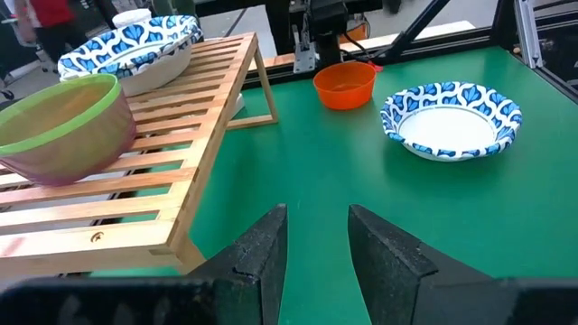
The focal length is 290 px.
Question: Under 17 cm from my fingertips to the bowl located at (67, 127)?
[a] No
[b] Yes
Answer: a

